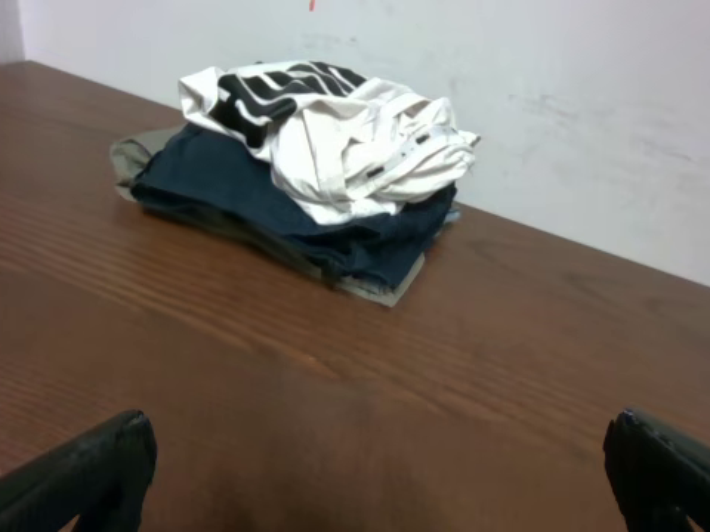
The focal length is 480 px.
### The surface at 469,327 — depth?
Maybe 0.403 m.

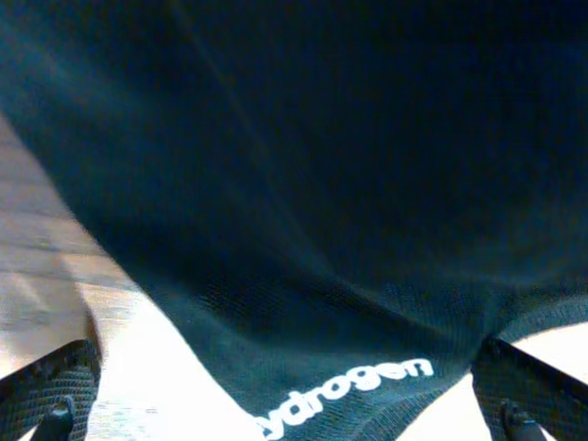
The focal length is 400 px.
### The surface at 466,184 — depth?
Maybe 0.096 m.

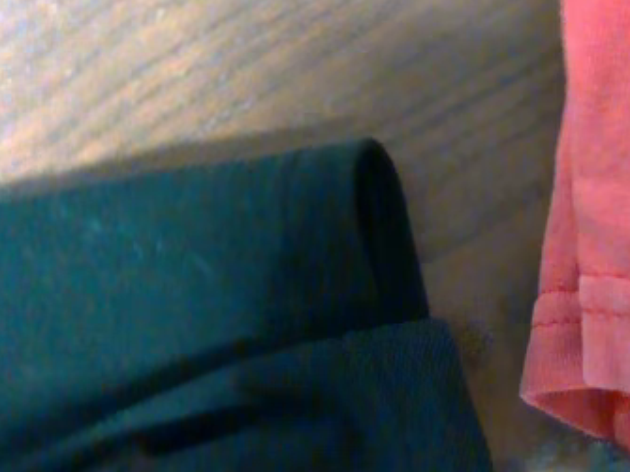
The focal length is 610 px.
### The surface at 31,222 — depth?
Maybe 0.153 m.

